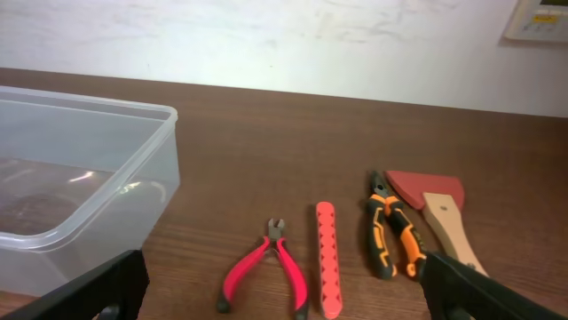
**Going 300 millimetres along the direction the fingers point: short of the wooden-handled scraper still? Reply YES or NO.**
NO

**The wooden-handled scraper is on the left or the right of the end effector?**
right

